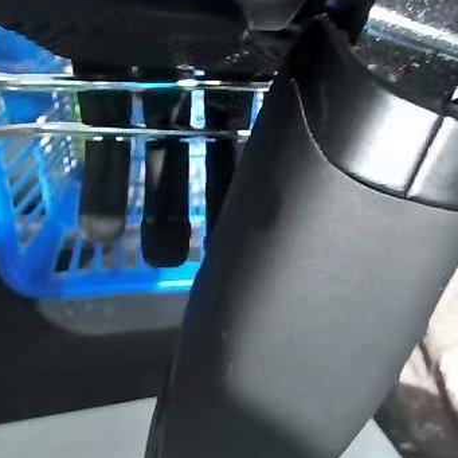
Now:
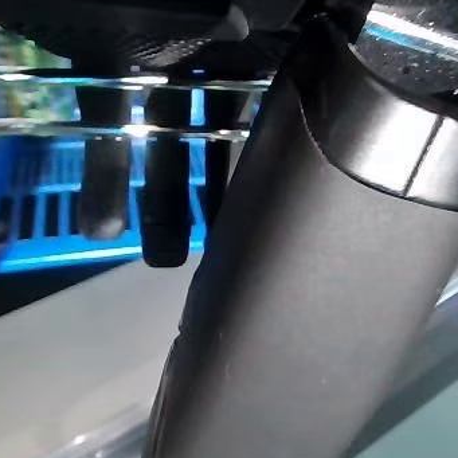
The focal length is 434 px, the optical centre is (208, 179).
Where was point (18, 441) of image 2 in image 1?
out of view
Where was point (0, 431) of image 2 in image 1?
out of view
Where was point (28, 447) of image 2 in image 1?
out of view
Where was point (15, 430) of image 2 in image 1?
out of view
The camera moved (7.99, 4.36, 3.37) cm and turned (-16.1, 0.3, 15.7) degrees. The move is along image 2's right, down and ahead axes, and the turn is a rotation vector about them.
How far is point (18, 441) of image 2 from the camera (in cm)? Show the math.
In image 1: out of view, so can't triangulate
Depth by eye ≈ 55.0 cm
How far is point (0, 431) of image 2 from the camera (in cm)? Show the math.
In image 1: out of view, so can't triangulate
Depth by eye ≈ 55.9 cm
